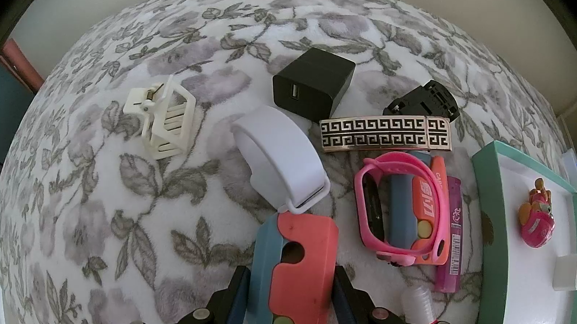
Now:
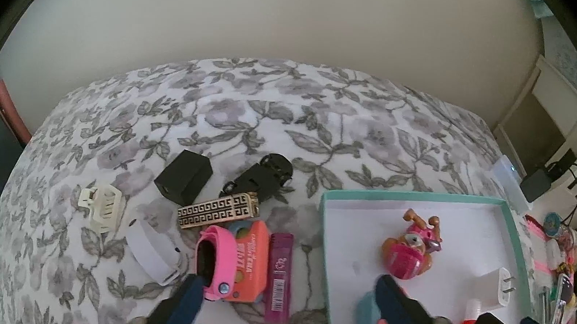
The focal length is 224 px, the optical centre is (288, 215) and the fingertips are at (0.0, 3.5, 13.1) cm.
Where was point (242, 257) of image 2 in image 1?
[430, 203]
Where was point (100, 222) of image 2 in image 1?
[164, 137]
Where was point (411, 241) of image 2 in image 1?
[546, 210]
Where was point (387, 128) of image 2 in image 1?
[501, 90]
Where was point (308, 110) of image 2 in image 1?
[436, 47]
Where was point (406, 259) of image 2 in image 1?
[546, 227]
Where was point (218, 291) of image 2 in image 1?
[436, 252]
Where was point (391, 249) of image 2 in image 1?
[531, 215]
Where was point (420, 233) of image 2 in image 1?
[545, 204]
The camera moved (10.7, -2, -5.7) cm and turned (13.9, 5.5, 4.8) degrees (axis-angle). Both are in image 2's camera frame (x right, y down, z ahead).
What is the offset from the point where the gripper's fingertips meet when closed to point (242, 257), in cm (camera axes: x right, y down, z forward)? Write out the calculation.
In image 1: (430, 203)
Lens distortion: too large to triangulate
Depth by eye ≈ 17.3 cm
Right of the camera ≈ -3.6 cm
Down from the camera ≈ 3.4 cm
Offset = (right, down, depth) - fingertips = (-3.6, 3.4, 17.3) - (0.0, 3.5, 13.1) = (-3.6, -0.1, 4.2) cm
Between the fingers? no
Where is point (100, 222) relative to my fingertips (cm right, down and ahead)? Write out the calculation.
In image 1: (164, 137)
Lens distortion: too large to triangulate
Depth by eye ≈ 17.4 cm
Right of the camera ≈ -19.7 cm
Down from the camera ≈ 0.7 cm
Offset = (right, down, depth) - fingertips = (-19.7, 0.7, 17.4) - (0.0, 3.5, 13.1) = (-19.7, -2.8, 4.3) cm
Between the fingers? no
